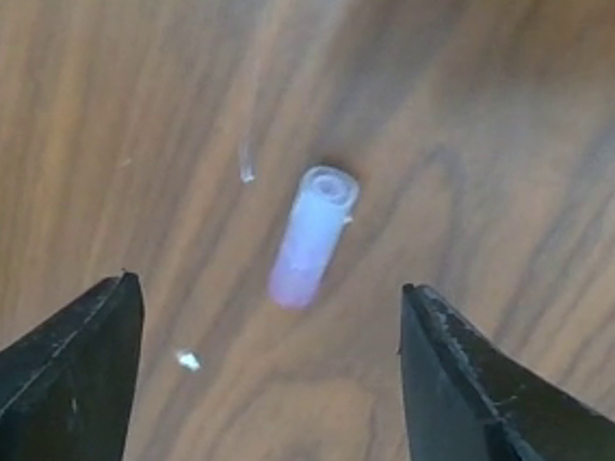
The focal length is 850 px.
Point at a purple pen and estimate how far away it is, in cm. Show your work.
Location: (328, 193)
Endpoints: (287, 227), (334, 248)
Apparent size = √((334 - 287)² + (248 - 227)²) = 51 px
True size ≈ 1.2 cm
Distance from the camera = focal length × true size / apparent size = 850 × 1.2 / 51 = 20.0 cm
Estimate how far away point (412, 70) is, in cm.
17.7
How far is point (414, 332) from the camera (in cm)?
12.6
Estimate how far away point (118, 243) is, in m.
0.245
